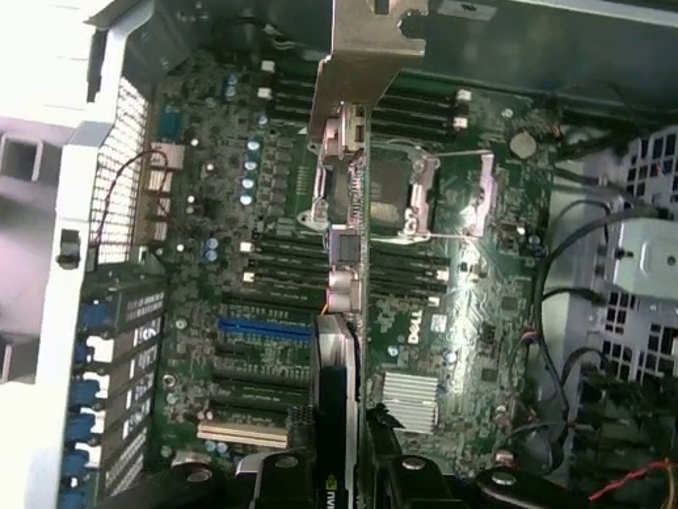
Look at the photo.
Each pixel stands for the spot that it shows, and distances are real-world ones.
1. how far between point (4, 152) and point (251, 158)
0.175 metres
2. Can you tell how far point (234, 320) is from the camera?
0.392 metres
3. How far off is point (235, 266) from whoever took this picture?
0.392 metres
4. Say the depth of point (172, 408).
0.392 metres
